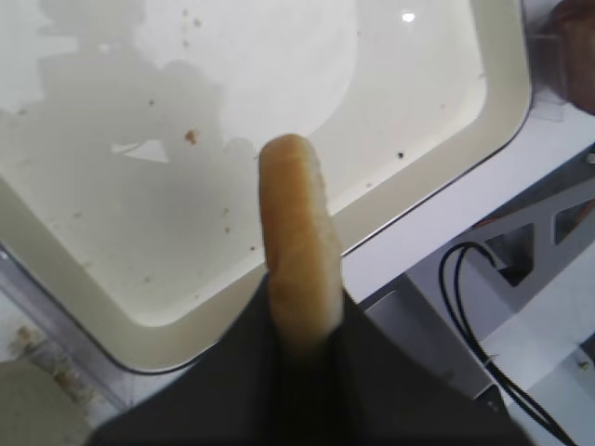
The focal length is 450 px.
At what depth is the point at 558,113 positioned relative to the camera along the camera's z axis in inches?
10.17

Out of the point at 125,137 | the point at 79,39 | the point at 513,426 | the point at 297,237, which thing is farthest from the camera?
the point at 125,137

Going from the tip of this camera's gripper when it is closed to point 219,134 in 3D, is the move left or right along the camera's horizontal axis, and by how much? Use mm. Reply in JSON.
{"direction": "left", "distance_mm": 39}

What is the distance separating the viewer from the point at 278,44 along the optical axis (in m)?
0.211

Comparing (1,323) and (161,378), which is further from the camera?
(161,378)

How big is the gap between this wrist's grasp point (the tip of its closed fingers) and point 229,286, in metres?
0.136

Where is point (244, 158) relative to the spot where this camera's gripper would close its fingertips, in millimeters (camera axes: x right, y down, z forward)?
(-28, -49, 105)

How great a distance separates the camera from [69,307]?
0.654ft

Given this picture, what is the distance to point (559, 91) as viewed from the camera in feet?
0.819

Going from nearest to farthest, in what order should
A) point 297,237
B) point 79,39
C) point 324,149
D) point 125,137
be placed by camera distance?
point 297,237
point 79,39
point 125,137
point 324,149

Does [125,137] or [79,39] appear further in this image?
[125,137]

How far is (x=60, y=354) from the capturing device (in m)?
0.225

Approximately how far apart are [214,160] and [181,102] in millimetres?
31

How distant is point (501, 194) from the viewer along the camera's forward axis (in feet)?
0.985

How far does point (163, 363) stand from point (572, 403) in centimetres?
54.1

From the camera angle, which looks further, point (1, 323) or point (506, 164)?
point (506, 164)

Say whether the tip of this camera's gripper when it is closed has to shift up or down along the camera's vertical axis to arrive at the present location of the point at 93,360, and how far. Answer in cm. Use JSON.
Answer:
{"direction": "down", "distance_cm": 4.4}

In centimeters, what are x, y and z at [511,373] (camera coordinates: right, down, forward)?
(23.3, 18.8, 50.2)

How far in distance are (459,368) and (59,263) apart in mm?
345

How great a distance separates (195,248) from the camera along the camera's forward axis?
23.4 centimetres

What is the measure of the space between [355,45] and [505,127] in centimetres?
9.9

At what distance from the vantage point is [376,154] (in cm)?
25.4

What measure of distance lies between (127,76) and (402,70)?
0.444 feet

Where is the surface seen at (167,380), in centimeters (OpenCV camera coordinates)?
(-7.4, 10.1, 25.8)

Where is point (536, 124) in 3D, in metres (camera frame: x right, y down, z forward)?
(0.148, -0.048, 0.286)

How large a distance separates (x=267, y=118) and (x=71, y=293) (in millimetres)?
120

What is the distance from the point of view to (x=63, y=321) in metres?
0.199
